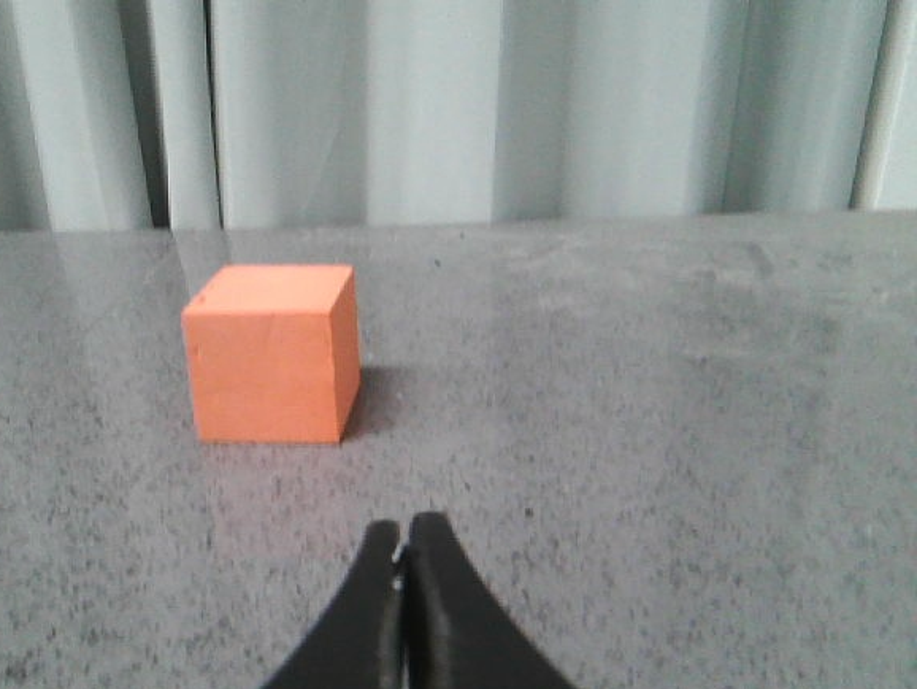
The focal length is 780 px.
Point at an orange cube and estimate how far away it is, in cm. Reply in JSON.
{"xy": [270, 329], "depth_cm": 31.1}
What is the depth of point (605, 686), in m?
0.21
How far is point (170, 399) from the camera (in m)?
0.38
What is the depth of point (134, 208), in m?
0.67
